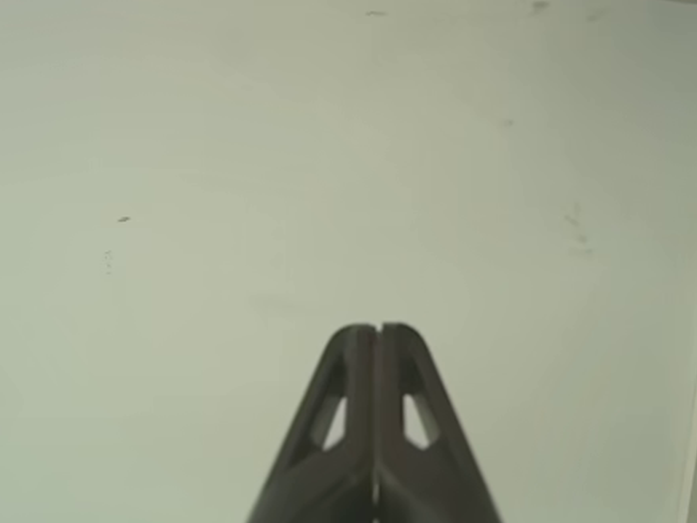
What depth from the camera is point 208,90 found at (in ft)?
2.011

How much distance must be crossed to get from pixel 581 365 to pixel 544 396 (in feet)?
0.149

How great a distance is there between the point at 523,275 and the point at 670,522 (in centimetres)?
34.4

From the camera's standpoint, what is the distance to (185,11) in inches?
23.31

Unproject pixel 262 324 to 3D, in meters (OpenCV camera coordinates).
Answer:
(-0.074, 0.056, 0.682)

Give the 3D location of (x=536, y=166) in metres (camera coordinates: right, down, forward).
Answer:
(0.157, -0.079, 0.645)

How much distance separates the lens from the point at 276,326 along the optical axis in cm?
68.3

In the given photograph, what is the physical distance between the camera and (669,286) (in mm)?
689

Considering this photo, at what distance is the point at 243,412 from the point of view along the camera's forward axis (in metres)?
0.711

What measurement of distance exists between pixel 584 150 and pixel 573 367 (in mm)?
206

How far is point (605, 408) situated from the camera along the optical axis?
2.400ft

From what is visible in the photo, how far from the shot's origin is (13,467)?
2.344ft

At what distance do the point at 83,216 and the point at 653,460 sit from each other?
585 millimetres

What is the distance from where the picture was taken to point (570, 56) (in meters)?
0.615

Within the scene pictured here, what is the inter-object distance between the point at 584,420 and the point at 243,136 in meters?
0.416

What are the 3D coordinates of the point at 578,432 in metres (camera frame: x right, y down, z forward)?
(0.227, 0.169, 0.739)

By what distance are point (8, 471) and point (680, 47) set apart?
2.262 feet

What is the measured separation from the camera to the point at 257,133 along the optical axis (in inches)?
24.63
